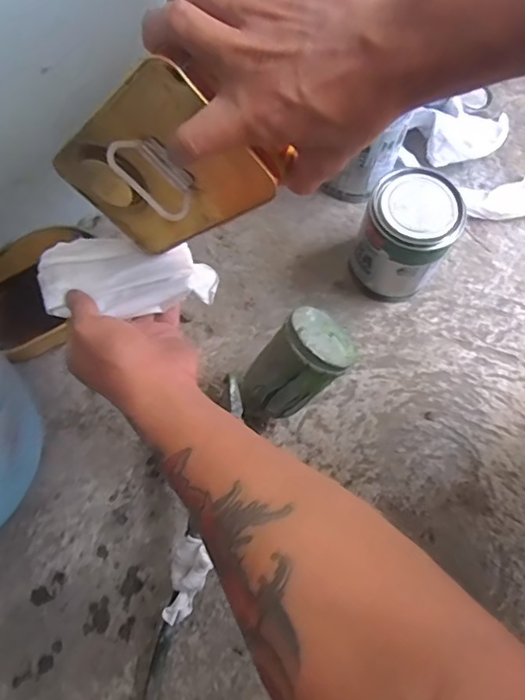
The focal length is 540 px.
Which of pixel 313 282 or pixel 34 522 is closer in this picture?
pixel 34 522

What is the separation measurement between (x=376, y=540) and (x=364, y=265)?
44.5 cm

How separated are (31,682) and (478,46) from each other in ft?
2.14

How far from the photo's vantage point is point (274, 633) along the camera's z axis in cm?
22.8

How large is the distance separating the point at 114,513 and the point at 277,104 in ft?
1.53

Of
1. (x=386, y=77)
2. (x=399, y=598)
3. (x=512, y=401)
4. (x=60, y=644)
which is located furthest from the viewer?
(x=512, y=401)

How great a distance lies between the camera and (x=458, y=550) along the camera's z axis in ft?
1.95

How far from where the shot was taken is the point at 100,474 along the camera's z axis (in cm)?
60.9

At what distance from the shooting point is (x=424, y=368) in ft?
2.17

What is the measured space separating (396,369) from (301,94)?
1.432 ft

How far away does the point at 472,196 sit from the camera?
74.1 cm

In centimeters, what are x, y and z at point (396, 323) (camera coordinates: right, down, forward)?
(17.0, -3.3, 67.9)

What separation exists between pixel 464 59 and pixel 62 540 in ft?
1.88

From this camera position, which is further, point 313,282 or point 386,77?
point 313,282

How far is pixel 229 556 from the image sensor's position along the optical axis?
259 millimetres

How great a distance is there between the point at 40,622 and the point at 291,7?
1.947 ft

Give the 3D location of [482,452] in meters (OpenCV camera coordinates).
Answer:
(0.259, 0.121, 0.628)

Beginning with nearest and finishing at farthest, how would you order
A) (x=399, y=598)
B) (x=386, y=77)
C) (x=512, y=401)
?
(x=399, y=598) → (x=386, y=77) → (x=512, y=401)

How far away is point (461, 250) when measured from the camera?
0.72 meters

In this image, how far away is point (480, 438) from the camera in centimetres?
63.4

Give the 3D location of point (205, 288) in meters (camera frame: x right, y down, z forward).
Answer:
(-0.047, -0.051, 0.445)

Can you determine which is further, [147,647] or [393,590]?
[147,647]

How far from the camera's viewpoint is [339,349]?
21.13 inches
